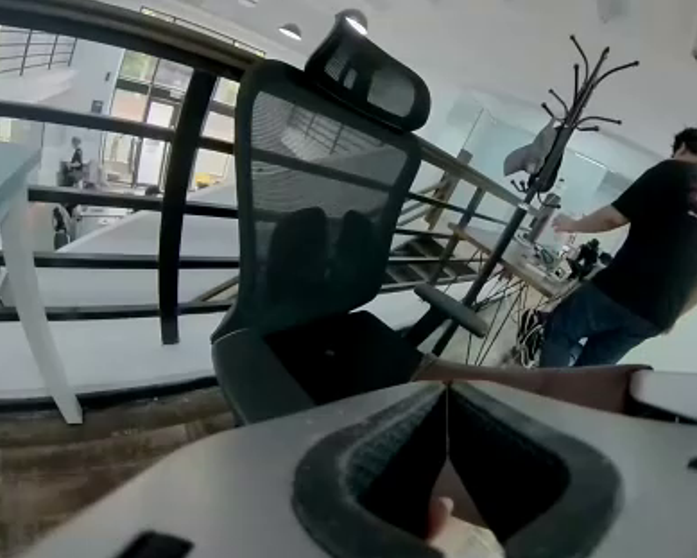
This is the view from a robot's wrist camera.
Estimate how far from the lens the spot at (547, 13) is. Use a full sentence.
The z-distance from the camera to the spot at (547, 13) is 173.1 centimeters.

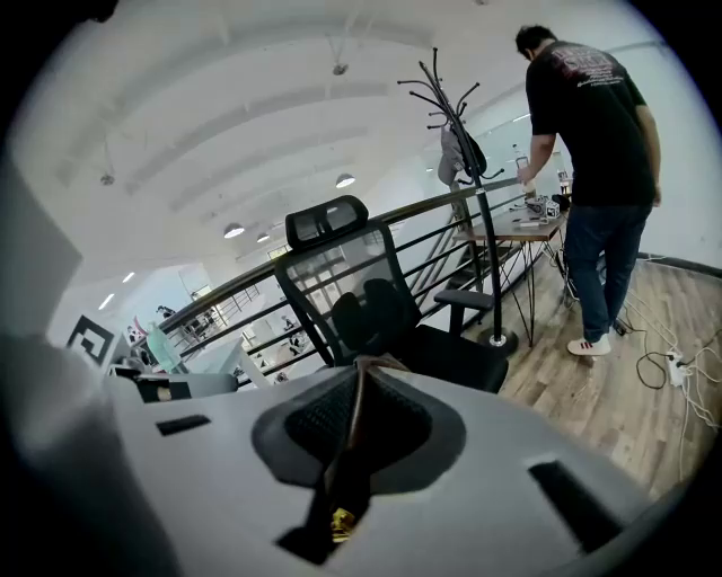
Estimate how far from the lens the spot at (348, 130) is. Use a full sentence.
The z-distance from the camera to the spot at (348, 130) is 324.3 centimeters.

